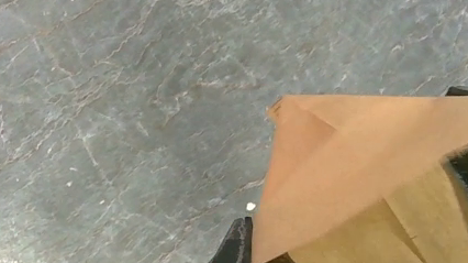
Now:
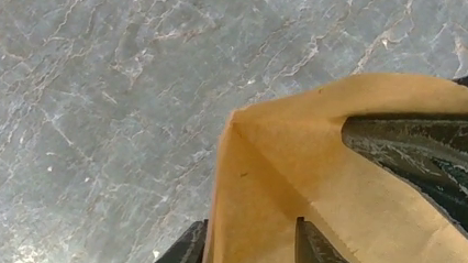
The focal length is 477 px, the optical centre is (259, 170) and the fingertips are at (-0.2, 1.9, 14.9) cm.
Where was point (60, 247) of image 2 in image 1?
[60, 262]
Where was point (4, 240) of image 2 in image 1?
[7, 244]
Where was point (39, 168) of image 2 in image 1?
[58, 181]
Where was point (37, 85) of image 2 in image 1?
[78, 102]
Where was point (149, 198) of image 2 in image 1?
[157, 233]
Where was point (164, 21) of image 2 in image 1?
[210, 70]
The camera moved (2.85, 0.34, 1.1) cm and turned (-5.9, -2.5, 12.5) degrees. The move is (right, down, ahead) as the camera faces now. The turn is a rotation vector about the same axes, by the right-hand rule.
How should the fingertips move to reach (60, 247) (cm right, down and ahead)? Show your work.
Match in image 1: (60, 262)
Lens distortion: small
Corrected for the turn = (60, 262) rotated by (5.9, 2.5, -12.5) degrees = (106, 248)
Parallax in x = 106 − 60 = 46 px
Pixels from centre = 106 − 259 = -153 px
Depth = (focal length × move right − pixels from centre × move ahead) ÷ parallax = (477 × 2.85 − (-153) × 1.1) ÷ 46 = (1359.45 − (-168.3)) ÷ 46 = 1527.75 ÷ 46 = 33.2 cm
Right of the camera = (x − centre x) × depth ÷ focal length = (60 − 259) × 33.2 ÷ 477 = -13.9 cm
Down from the camera = (y − centre y) × depth ÷ focal length = (247 − 170) × 33.2 ÷ 477 = 5.4 cm
Offset = (right, down, depth) − fingertips = (-13.9, 5.4, 33.2) − (-0.2, 1.9, 14.9) = (-13.7, 3.5, 18.3) cm
If I closed now, would that point be between the fingertips? no
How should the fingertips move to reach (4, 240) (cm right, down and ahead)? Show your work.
Match in image 1: (7, 244)
Lens distortion: small
Corrected for the turn = (7, 244) rotated by (5.9, 2.5, -12.5) degrees = (52, 242)
Parallax in x = 52 − 4 = 48 px
Pixels from centre = 52 − 259 = -207 px
Depth = (focal length × move right − pixels from centre × move ahead) ÷ parallax = (477 × 2.85 − (-207) × 1.1) ÷ 48 = (1359.45 − (-227.7)) ÷ 48 = 1587.15 ÷ 48 = 33.1 cm
Right of the camera = (x − centre x) × depth ÷ focal length = (4 − 259) × 33.1 ÷ 477 = -17.7 cm
Down from the camera = (y − centre y) × depth ÷ focal length = (240 − 170) × 33.1 ÷ 477 = 4.9 cm
Offset = (right, down, depth) − fingertips = (-17.7, 4.9, 33.1) − (-0.2, 1.9, 14.9) = (-17.5, 3.0, 18.2) cm
If I closed now, would that point be between the fingertips? no
